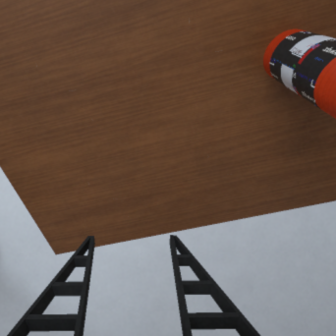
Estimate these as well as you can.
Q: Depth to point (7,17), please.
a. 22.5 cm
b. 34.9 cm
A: a.
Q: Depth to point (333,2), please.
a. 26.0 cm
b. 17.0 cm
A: a.
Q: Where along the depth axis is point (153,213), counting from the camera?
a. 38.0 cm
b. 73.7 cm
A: a.
